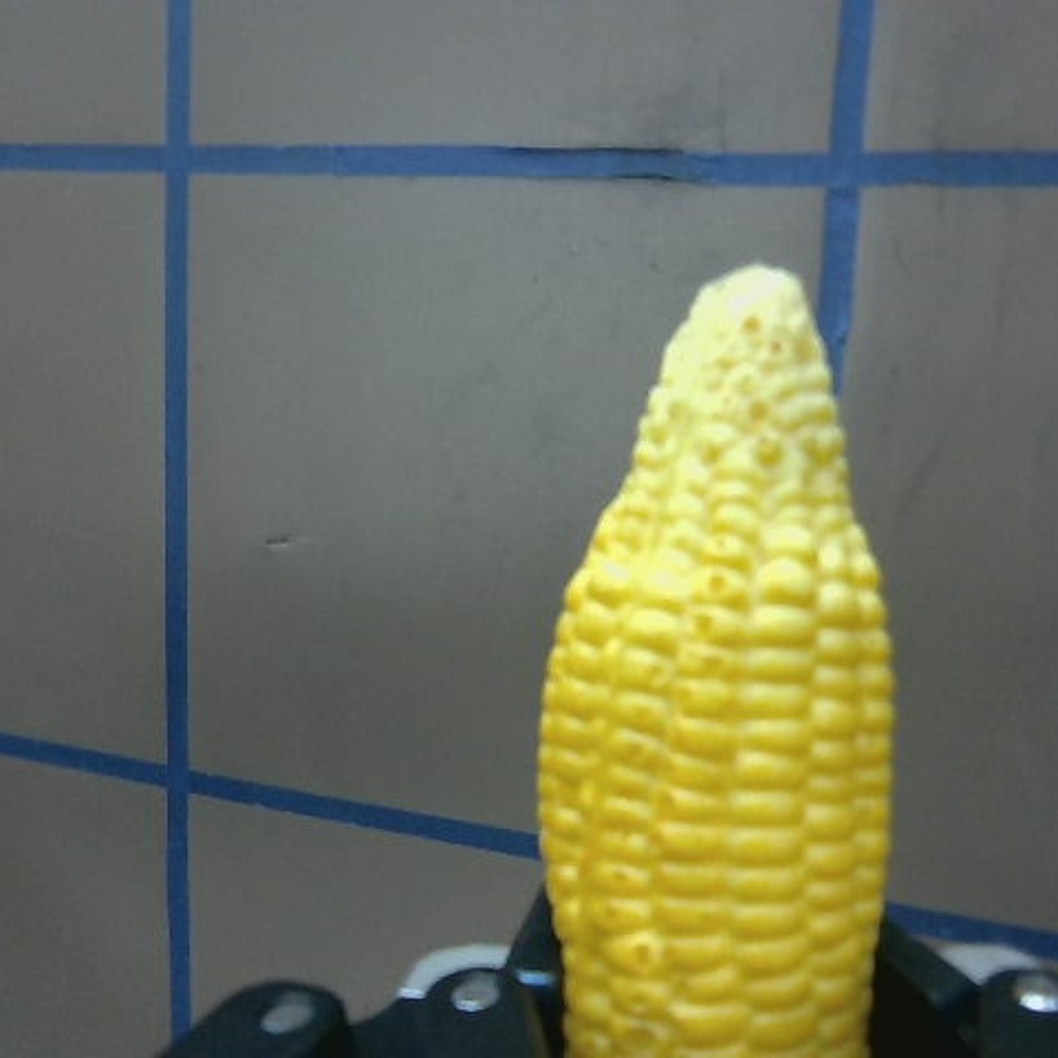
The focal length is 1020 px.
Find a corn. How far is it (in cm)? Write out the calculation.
Location: (719, 715)
Endpoints: (549, 662), (889, 662)
Size in the image = 889 - 549 = 340 px
True size ≈ 4.3 cm
Depth = focal length · true size / size in the image = 1020 · 4.3 / 340 = 12.9 cm
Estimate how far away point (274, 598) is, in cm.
38.2
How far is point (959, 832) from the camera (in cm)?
32.3
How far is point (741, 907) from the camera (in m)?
0.12
